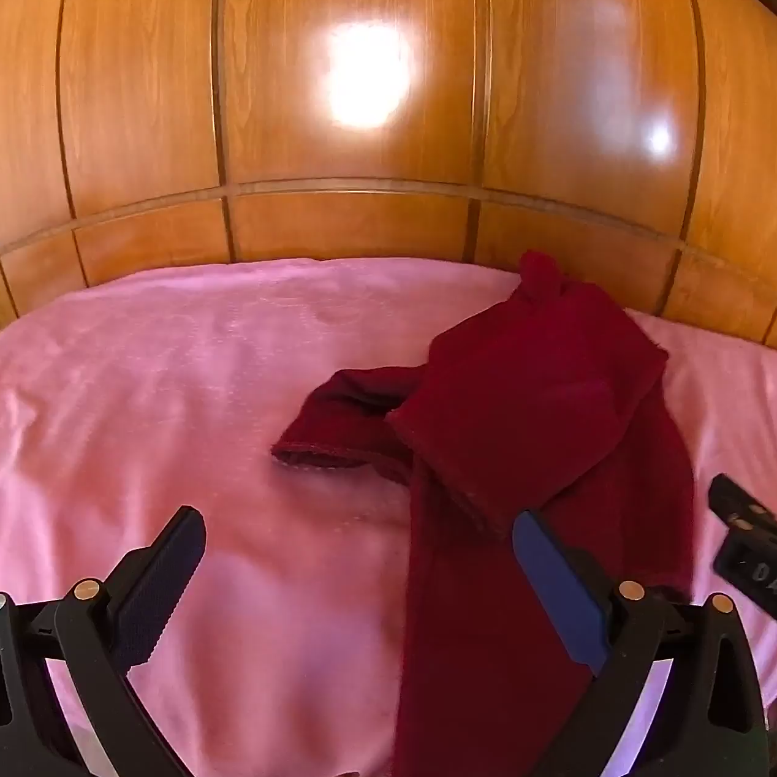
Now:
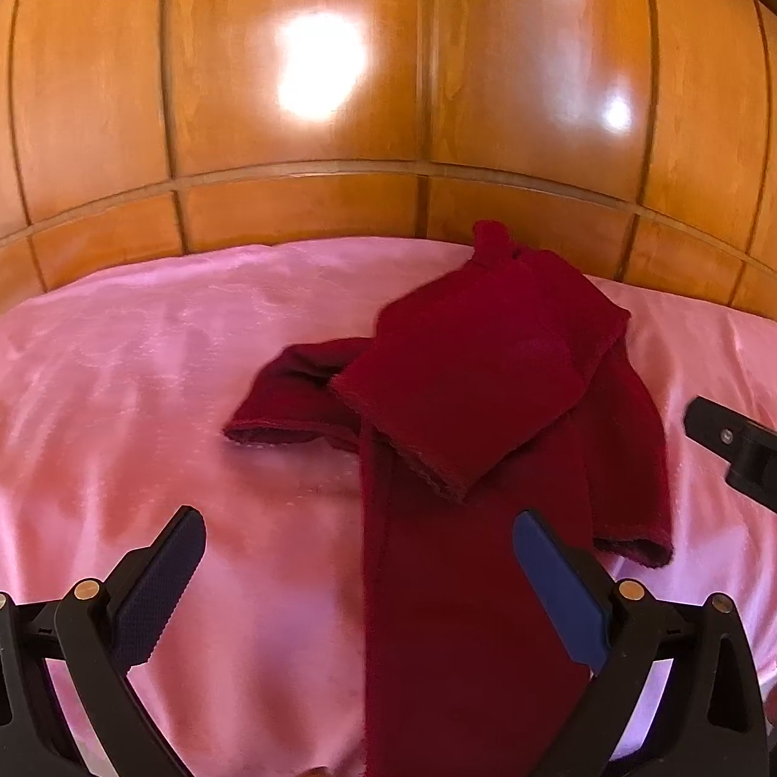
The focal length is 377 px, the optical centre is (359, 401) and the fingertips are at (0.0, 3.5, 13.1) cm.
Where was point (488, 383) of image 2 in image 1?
[538, 425]
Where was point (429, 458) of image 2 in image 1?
[474, 495]
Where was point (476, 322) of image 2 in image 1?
[529, 362]
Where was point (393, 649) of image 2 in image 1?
[431, 675]
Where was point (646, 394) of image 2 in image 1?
[679, 438]
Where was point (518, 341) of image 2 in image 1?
[566, 383]
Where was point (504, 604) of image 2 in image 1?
[534, 638]
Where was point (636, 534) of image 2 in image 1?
[660, 580]
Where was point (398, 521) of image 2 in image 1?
[443, 555]
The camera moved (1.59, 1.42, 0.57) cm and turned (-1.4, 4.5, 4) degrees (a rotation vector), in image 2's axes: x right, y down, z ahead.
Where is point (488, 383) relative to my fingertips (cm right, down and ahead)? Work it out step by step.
Match in image 1: (538, 425)
Lens distortion: too large to triangulate
Estimated depth ≈ 20.4 cm
Right of the camera ≈ 7.3 cm
Down from the camera ≈ -1.0 cm
Offset = (right, down, depth) − fingertips = (7.3, -1.0, 20.4) − (0.0, 3.5, 13.1) = (7.3, -4.5, 7.3) cm
Between the fingers? no
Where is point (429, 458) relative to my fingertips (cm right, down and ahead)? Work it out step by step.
Match in image 1: (474, 495)
Lens distortion: too large to triangulate
Estimated depth ≈ 16.8 cm
Right of the camera = (x − centre x) × depth ÷ focal length = (429 − 359) × 16.8 ÷ 377 = 3.1 cm
Down from the camera = (y − centre y) × depth ÷ focal length = (458 − 401) × 16.8 ÷ 377 = 2.5 cm
Offset = (right, down, depth) − fingertips = (3.1, 2.5, 16.8) − (0.0, 3.5, 13.1) = (3.1, -1.0, 3.7) cm
Between the fingers? no
